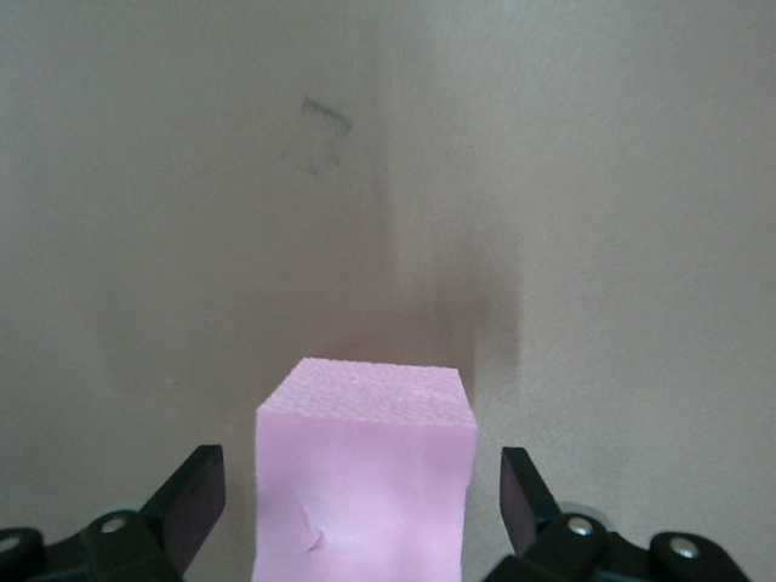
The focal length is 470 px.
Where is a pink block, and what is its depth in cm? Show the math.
Pixel: (365, 445)
Edges: (257, 469), (470, 474)
Size in the image = sqrt((470 - 257)^2 + (474 - 469)^2) = 213 px
Actual size: about 5.6 cm
Depth = focal length * actual size / size in the image = 470 * 5.6 / 213 = 12.4 cm
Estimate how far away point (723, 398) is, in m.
0.178
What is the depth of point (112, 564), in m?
0.086
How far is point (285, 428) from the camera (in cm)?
12.3
